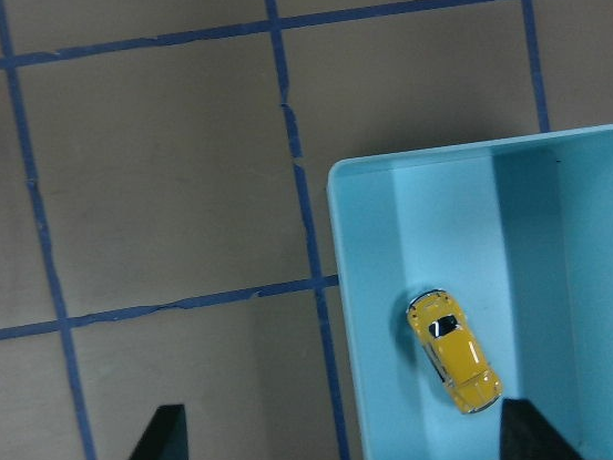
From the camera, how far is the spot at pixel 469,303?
about 49.2 cm
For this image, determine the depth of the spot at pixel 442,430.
about 50.0 cm
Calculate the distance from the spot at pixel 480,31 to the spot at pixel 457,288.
about 24.0 cm
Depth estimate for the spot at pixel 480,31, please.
about 47.4 cm
